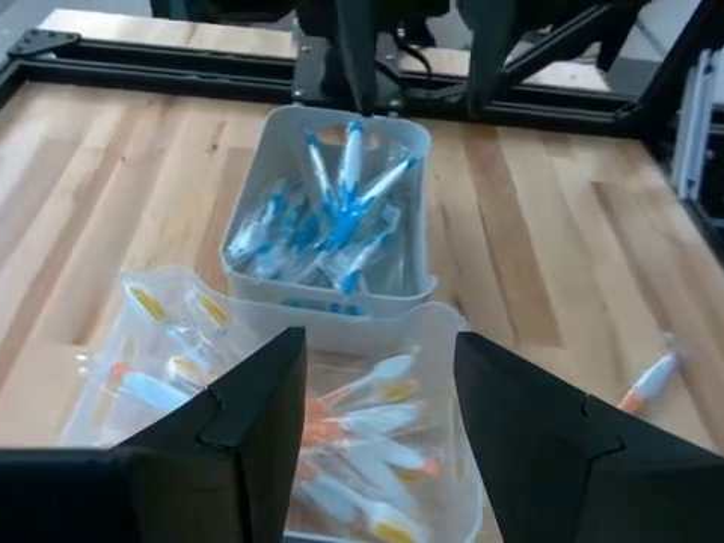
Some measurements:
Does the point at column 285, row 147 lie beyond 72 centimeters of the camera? nope
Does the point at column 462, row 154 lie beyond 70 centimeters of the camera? nope
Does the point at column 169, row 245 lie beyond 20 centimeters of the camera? yep
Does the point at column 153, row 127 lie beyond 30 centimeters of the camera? yep
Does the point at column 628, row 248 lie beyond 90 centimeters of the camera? nope
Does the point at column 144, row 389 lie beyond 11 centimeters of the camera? yep
